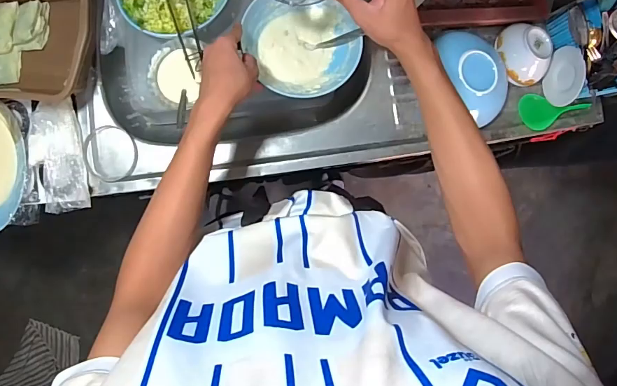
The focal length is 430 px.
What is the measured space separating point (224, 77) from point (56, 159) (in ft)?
1.123

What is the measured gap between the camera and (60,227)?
1.443m

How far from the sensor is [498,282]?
1.230 ft

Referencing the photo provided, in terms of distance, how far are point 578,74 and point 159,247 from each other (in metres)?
0.748

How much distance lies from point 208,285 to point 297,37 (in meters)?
0.420

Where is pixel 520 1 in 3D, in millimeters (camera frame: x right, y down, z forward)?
(439, -365, 732)

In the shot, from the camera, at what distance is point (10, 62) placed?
61.2 centimetres

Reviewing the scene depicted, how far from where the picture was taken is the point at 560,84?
707mm

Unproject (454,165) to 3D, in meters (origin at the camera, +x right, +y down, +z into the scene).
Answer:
(0.162, -0.027, 0.456)

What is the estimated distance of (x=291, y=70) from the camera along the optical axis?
2.100ft

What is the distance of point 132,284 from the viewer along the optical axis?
0.416 m

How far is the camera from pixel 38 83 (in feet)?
2.112

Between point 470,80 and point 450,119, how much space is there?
0.253 metres

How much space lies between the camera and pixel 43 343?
143.4 cm

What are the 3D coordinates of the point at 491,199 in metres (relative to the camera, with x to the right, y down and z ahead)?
(0.195, 0.012, 0.431)

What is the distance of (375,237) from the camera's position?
44.9 centimetres
